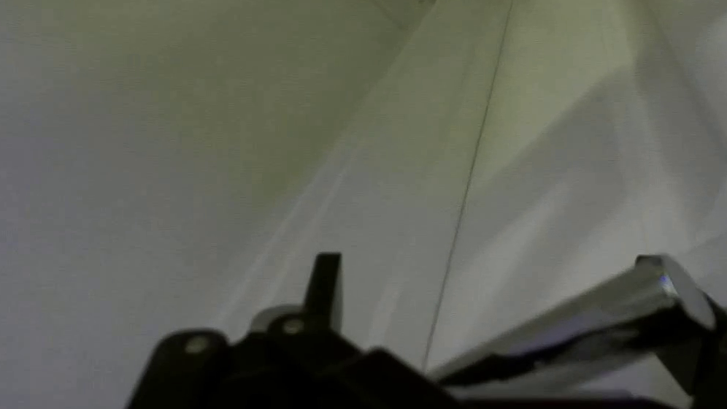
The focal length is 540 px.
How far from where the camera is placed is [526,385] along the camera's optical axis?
13.3 centimetres

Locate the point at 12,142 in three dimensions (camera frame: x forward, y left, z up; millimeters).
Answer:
(295, 187, 33)

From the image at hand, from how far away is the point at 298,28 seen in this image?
1.783ft

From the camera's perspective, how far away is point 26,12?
0.35m

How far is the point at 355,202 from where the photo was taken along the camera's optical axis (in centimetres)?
34.8

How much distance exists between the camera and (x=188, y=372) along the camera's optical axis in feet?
0.33

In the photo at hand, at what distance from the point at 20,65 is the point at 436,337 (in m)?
0.29

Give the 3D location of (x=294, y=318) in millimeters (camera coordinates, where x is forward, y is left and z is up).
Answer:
(117, 15, -25)

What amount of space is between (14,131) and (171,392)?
0.873ft

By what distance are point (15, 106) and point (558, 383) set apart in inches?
12.38

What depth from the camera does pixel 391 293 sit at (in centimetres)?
30.9

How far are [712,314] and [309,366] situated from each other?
9.6 cm

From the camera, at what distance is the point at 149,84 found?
0.38m

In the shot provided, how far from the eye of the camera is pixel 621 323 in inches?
4.92

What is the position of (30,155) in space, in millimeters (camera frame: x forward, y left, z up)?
(296, 179, 26)

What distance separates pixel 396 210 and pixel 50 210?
201mm

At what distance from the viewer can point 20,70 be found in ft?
1.05

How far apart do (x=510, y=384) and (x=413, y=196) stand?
256mm
